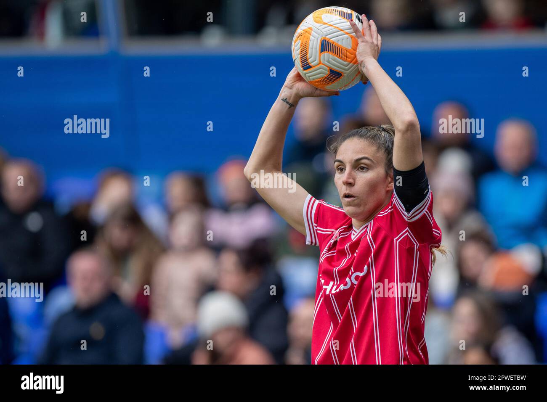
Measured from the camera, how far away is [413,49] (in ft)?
48.1

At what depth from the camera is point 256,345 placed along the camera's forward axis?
11.5 meters

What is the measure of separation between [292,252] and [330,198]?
61 cm

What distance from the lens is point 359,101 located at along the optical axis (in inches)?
581

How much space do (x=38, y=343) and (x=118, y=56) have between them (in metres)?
3.67

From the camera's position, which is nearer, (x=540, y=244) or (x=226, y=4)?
(x=540, y=244)

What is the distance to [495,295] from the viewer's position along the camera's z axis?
11.6 m

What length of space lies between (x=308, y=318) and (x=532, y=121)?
140 inches

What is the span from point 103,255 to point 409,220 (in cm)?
758

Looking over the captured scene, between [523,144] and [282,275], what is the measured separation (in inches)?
84.2

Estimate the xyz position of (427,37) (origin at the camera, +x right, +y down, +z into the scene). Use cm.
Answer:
(139, -149, 1472)

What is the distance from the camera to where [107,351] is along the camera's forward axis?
12.2 meters

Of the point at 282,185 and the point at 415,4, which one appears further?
the point at 415,4

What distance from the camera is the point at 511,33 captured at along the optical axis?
14.4 m

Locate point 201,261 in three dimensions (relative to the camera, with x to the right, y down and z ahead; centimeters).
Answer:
(-58, 49, 1306)

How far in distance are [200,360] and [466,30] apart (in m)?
4.67

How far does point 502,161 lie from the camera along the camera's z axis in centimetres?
1273

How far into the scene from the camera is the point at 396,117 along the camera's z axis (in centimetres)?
595

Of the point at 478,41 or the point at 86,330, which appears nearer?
the point at 86,330

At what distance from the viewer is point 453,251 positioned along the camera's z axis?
479 inches

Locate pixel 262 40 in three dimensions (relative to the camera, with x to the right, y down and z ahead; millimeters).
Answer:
(-104, -1493, 15148)
